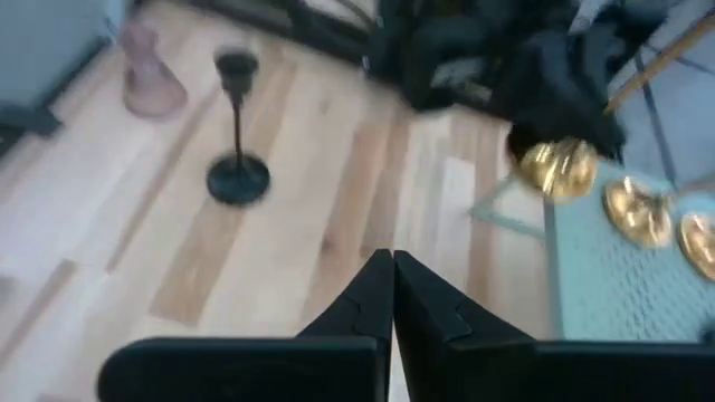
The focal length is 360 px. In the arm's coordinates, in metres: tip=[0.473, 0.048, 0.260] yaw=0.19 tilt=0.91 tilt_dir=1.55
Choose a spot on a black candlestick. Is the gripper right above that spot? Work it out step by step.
Black candlestick: pixel (239, 176)
Going straight down, the gripper lands at: (294, 362)
Error right in the image ~ -0.076 m
Error up in the image ~ 0.180 m
Image right, in the arm's axes = (cos(yaw), sin(yaw)) = (cos(0.19), sin(0.19)) = (0.982, 0.189)
Image up, in the arm's axes = (-sin(yaw), cos(yaw)) = (-0.189, 0.982)
Move = error right * image right + error up * image up = -0.076 * (0.982, 0.189) + 0.180 * (-0.189, 0.982) = (-0.109, 0.162) m
New position = tip + move = (0.473, 0.048) + (-0.109, 0.162) = (0.364, 0.210) m
Distance to move = sqrt((-0.109)**2 + 0.162**2) = 0.195 m
Lined up (within 0.02 m)? 0.195 >= 0.02, so no
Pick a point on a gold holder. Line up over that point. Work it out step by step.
Gold holder: pixel (696, 228)
Going straight down, the gripper lands at: (294, 362)
Error right in the image ~ 0.335 m
Error up in the image ~ 0.105 m
Image right, in the arm's axes = (cos(yaw), sin(yaw)) = (cos(0.19), sin(0.19)) = (0.982, 0.189)
Image up, in the arm's axes = (-sin(yaw), cos(yaw)) = (-0.189, 0.982)
Move = error right * image right + error up * image up = 0.335 * (0.982, 0.189) + 0.105 * (-0.189, 0.982) = (0.309, 0.166) m
New position = tip + move = (0.473, 0.048) + (0.309, 0.166) = (0.782, 0.214) m
Distance to move = sqrt(0.309**2 + 0.166**2) = 0.351 m
Lined up before the move (within 0.02 m)? 0.351 >= 0.02, so no
